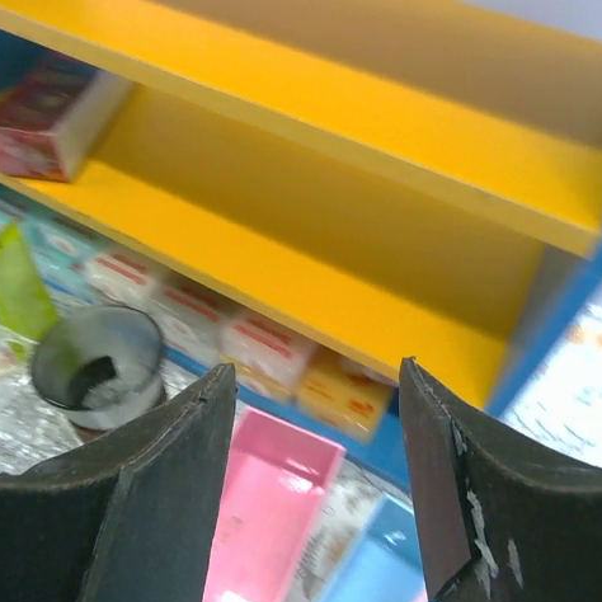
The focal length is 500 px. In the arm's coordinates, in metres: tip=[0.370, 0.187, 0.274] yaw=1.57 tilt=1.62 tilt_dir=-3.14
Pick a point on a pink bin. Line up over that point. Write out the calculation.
Pink bin: pixel (283, 466)
Where the gripper would land: (290, 569)
Offset right in the picture ≈ -0.007 m
Offset up in the picture ≈ 0.087 m
Picture right, in the arm's axes = (cos(yaw), sin(yaw)) = (cos(1.57), sin(1.57)) = (0.001, 1.000)
Picture up, in the arm's axes = (-sin(yaw), cos(yaw)) = (-1.000, 0.001)
Move = offset right × picture right + offset up × picture up = -0.007 × (0.001, 1.000) + 0.087 × (-1.000, 0.001) = (-0.087, -0.007) m
Target = tip + move = (0.370, 0.187) + (-0.087, -0.007) = (0.283, 0.180) m
Length of the move = √((-0.087)² + (-0.007)²) = 0.087 m
Lined up before moving (within 0.02 m)? 0.087 ≥ 0.02, so no
